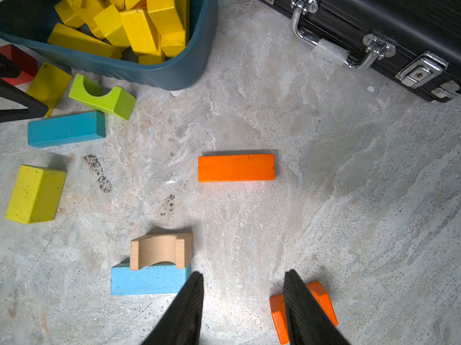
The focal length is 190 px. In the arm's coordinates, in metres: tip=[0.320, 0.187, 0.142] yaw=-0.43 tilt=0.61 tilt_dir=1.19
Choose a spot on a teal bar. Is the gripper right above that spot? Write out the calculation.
Teal bar: at (67, 128)
Going straight down, the gripper lands at: (241, 234)
Gap right in the picture ≈ -0.216 m
Gap up in the picture ≈ 0.118 m
Picture right, in the arm's axes = (cos(yaw), sin(yaw)) = (cos(-0.43), sin(-0.43)) = (0.909, -0.417)
Picture up, in the arm's axes = (-sin(yaw), cos(yaw)) = (0.417, 0.909)
Move = gap right × picture right + gap up × picture up = -0.216 × (0.909, -0.417) + 0.118 × (0.417, 0.909) = (-0.147, 0.197) m
Target = tip + move = (0.320, 0.187) + (-0.147, 0.197) = (0.173, 0.384) m
Length of the move = √((-0.147)² + 0.197²) = 0.246 m
Lined up (within 0.02 m)? 0.246 ≥ 0.02, so no
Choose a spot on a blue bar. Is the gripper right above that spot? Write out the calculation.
Blue bar: at (149, 281)
Going straight down, the gripper lands at: (241, 234)
Gap right in the picture ≈ -0.104 m
Gap up in the picture ≈ -0.048 m
Picture right, in the arm's axes = (cos(yaw), sin(yaw)) = (cos(-0.43), sin(-0.43)) = (0.909, -0.417)
Picture up, in the arm's axes = (-sin(yaw), cos(yaw)) = (0.417, 0.909)
Move = gap right × picture right + gap up × picture up = -0.104 × (0.909, -0.417) + (-0.048) × (0.417, 0.909) = (-0.115, 0.000) m
Target = tip + move = (0.320, 0.187) + (-0.115, 0.000) = (0.205, 0.187) m
Length of the move = √((-0.115)² + 0.000²) = 0.115 m
Lined up (within 0.02 m)? 0.115 ≥ 0.02, so no
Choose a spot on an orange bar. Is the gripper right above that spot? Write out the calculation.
Orange bar: at (236, 168)
Going straight down, the gripper lands at: (241, 234)
Gap right in the picture ≈ -0.006 m
Gap up in the picture ≈ 0.072 m
Picture right, in the arm's axes = (cos(yaw), sin(yaw)) = (cos(-0.43), sin(-0.43)) = (0.909, -0.417)
Picture up, in the arm's axes = (-sin(yaw), cos(yaw)) = (0.417, 0.909)
Move = gap right × picture right + gap up × picture up = -0.006 × (0.909, -0.417) + 0.072 × (0.417, 0.909) = (0.025, 0.068) m
Target = tip + move = (0.320, 0.187) + (0.025, 0.068) = (0.345, 0.255) m
Length of the move = √(0.025² + 0.068²) = 0.072 m
Lined up (within 0.02 m)? 0.072 ≥ 0.02, so no
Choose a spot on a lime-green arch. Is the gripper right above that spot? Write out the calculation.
Lime-green arch: at (102, 98)
Going straight down, the gripper lands at: (241, 234)
Gap right in the picture ≈ -0.164 m
Gap up in the picture ≈ 0.147 m
Picture right, in the arm's axes = (cos(yaw), sin(yaw)) = (cos(-0.43), sin(-0.43)) = (0.909, -0.417)
Picture up, in the arm's axes = (-sin(yaw), cos(yaw)) = (0.417, 0.909)
Move = gap right × picture right + gap up × picture up = -0.164 × (0.909, -0.417) + 0.147 × (0.417, 0.909) = (-0.088, 0.202) m
Target = tip + move = (0.320, 0.187) + (-0.088, 0.202) = (0.232, 0.389) m
Length of the move = √((-0.088)² + 0.202²) = 0.220 m
Lined up (within 0.02 m)? 0.220 ≥ 0.02, so no
